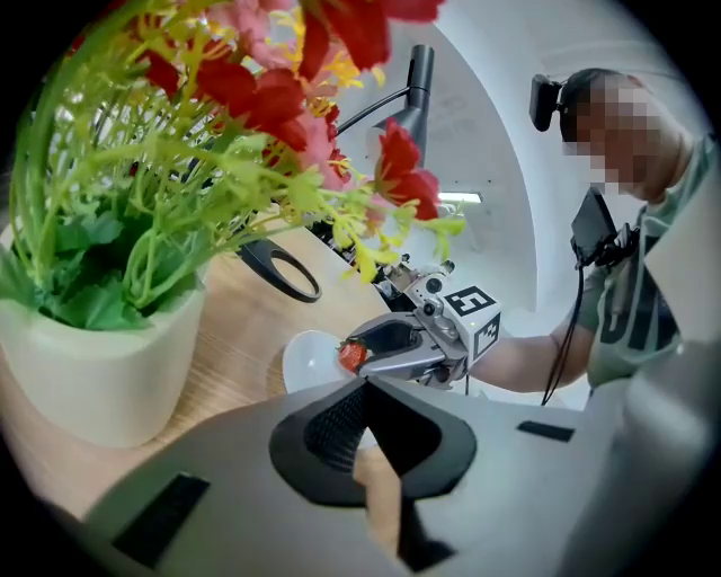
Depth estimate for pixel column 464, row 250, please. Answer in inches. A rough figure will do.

153

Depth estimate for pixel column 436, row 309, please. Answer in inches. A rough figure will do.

8

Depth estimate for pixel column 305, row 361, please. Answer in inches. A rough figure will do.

7

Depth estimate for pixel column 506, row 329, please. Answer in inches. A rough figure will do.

87

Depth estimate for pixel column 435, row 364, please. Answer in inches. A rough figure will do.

7

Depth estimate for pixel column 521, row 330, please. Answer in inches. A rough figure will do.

79

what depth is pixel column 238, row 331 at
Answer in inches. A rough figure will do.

6

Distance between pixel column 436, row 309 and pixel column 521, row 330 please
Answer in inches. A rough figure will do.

117

